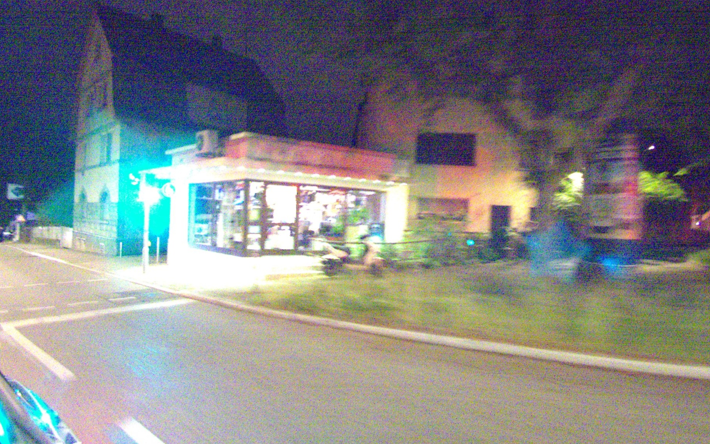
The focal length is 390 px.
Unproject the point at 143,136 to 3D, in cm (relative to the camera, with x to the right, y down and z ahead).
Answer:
(-1088, -425, 1968)

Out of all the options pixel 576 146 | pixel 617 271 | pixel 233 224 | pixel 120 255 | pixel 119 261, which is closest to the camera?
pixel 576 146

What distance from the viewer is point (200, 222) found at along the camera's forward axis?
46.3 ft

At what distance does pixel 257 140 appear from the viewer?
36.5ft

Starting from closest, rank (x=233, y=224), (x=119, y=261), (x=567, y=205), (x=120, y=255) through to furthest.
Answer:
(x=233, y=224), (x=567, y=205), (x=119, y=261), (x=120, y=255)

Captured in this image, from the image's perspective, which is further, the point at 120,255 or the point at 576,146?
the point at 120,255

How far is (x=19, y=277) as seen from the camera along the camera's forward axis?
11909mm

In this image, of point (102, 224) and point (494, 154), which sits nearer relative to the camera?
point (494, 154)

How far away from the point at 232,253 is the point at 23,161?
4459cm

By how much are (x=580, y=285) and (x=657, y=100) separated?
10.4 ft

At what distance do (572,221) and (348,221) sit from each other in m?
11.3

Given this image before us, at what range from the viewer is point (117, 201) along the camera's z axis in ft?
62.4

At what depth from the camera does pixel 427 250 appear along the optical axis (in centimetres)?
1273

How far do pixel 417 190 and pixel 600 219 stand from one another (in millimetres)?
6730

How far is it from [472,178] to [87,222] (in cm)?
2190

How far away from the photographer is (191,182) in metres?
13.4

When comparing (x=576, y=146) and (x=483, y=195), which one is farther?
(x=483, y=195)

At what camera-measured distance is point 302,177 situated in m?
11.9

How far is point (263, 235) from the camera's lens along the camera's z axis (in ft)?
41.4

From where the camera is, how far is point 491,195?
50.5 ft

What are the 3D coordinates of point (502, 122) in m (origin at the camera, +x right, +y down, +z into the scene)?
(2.66, -1.74, 7.00)

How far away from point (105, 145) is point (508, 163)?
21010mm

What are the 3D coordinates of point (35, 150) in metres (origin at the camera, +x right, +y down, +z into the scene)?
(-36.27, -7.93, 43.27)
